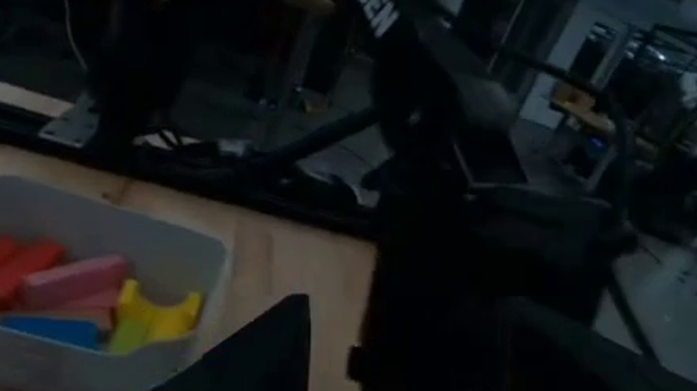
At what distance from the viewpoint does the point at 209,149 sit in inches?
30.00

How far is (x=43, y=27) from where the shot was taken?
3.191 metres

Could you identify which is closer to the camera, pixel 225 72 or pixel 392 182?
pixel 392 182

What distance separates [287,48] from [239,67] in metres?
0.404

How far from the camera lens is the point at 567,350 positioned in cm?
7.5

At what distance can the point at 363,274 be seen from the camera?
0.644 m

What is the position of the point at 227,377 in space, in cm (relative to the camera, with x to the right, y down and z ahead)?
(-1.6, 2.5, 6.8)

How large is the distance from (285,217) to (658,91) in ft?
15.246

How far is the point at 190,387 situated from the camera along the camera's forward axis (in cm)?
6.5

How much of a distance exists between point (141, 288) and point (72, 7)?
10.383 feet

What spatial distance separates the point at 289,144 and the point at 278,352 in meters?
0.603

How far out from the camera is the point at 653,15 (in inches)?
180.19

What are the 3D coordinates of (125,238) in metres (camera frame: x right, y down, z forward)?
(-0.185, 0.036, 0.428)

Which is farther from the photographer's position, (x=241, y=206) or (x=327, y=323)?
(x=241, y=206)

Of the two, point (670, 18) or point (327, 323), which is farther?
point (670, 18)

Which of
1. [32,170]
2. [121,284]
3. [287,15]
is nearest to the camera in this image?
[121,284]

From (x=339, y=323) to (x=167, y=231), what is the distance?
20.5cm

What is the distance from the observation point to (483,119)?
28.1 centimetres

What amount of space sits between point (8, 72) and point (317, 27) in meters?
1.743

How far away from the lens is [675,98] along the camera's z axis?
4301mm

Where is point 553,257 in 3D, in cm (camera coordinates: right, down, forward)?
(9.7, 2.9, 23.8)

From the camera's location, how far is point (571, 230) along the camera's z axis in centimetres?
24.6

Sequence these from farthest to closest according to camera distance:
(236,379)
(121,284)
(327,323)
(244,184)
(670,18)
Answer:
(670,18) → (244,184) → (327,323) → (121,284) → (236,379)
